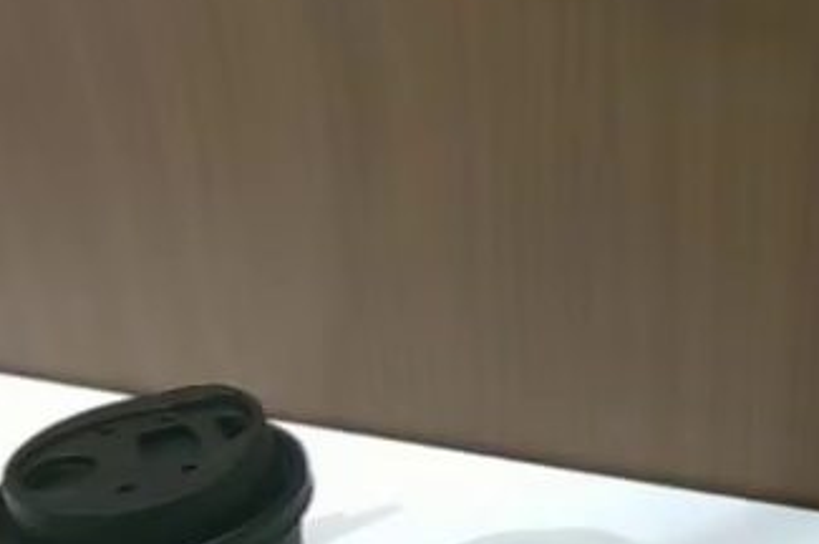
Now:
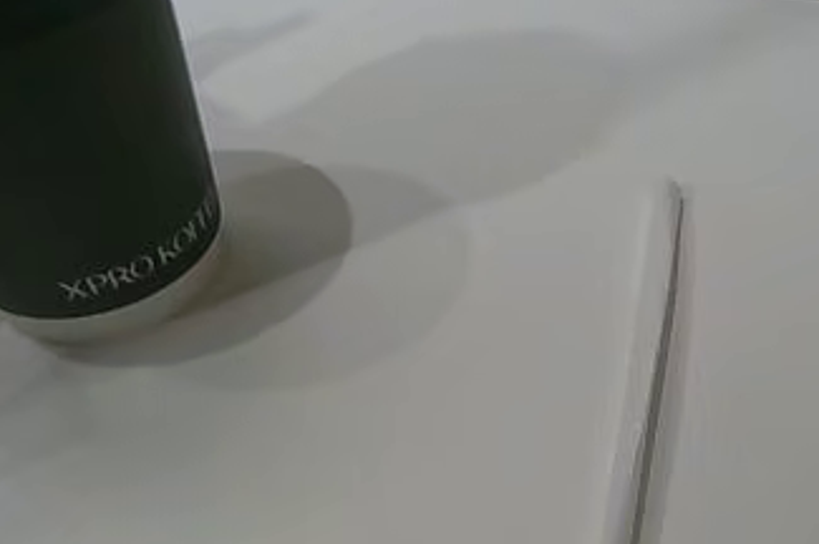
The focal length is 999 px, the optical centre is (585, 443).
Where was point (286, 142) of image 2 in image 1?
out of view
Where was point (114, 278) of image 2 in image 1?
out of view
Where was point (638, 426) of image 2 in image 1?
out of view
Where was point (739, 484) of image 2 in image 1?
out of view
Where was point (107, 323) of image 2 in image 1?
out of view
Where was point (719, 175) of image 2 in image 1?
out of view
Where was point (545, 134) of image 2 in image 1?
out of view
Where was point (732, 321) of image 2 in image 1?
out of view
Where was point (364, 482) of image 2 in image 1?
out of view
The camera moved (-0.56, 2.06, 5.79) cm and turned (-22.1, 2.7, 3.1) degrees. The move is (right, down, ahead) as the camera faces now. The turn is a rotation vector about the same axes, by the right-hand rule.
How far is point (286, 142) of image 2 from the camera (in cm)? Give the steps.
In image 1: out of view, so can't triangulate
Estimated depth ≈ 31.7 cm
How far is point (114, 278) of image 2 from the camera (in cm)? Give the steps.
In image 1: out of view, so can't triangulate
Estimated depth ≈ 24.4 cm
